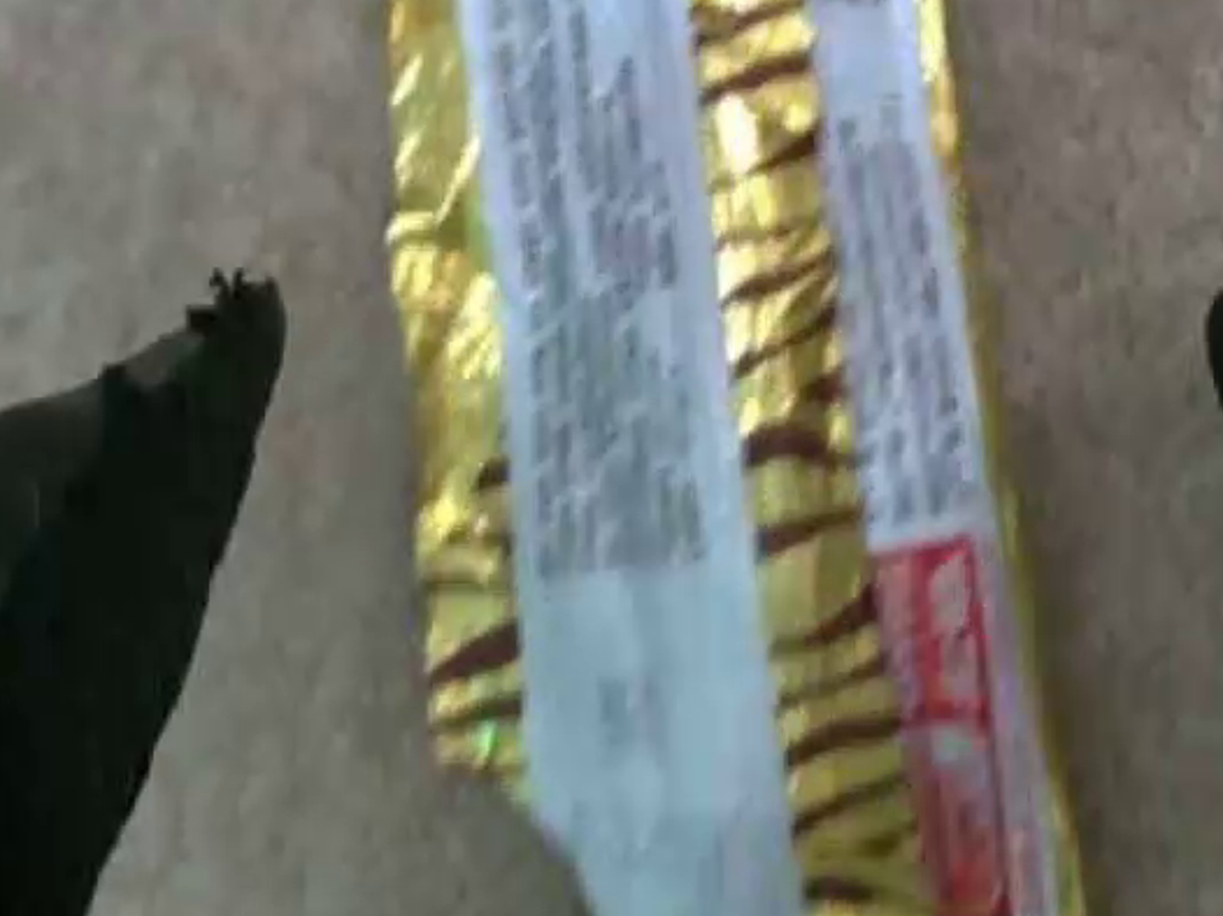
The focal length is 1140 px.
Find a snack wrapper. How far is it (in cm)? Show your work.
Position in the image: (721, 570)
Opposite edges: (404, 316), (966, 237)
Apparent size = √((966 − 404)² + (316 − 237)²) = 568 px
Physical size ≈ 6.6 cm
Depth = focal length × physical size ÷ apparent size = 1140 × 6.6 ÷ 568 = 13.2 cm
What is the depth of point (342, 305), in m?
0.15
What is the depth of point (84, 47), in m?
0.16
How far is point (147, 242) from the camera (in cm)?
15.6
